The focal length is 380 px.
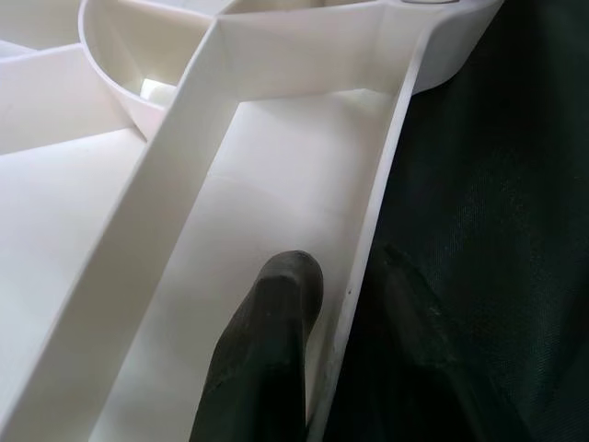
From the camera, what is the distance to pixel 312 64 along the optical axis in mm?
148

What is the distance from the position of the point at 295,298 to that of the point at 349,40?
104 millimetres

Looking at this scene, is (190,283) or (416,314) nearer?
(416,314)

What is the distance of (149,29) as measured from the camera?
0.14 meters

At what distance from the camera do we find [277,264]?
0.09 meters

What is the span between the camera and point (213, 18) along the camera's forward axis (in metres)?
0.13

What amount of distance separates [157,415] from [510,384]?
4.07 inches

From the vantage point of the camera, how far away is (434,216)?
0.14 m

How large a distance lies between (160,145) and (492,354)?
12.1 centimetres

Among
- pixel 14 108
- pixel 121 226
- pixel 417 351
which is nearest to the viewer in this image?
pixel 417 351

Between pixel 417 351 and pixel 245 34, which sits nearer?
pixel 417 351

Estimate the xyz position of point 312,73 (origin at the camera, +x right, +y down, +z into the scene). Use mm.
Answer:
(6, -59, 151)

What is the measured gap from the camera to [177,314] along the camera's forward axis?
0.402ft

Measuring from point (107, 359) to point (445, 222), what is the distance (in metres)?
0.12

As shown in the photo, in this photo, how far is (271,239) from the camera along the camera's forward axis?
0.424ft

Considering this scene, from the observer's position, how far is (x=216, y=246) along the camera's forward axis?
132 millimetres

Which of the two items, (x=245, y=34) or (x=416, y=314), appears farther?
(x=245, y=34)

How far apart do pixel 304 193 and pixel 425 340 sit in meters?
0.09

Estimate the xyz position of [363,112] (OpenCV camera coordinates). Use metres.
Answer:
(0.026, -0.042, 0.150)

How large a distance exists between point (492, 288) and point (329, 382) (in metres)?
0.08

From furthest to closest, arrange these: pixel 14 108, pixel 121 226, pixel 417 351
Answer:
pixel 14 108, pixel 121 226, pixel 417 351

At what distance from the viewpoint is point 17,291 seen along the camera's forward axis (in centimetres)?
12.9

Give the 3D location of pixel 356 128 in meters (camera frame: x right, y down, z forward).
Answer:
(0.023, -0.036, 0.148)
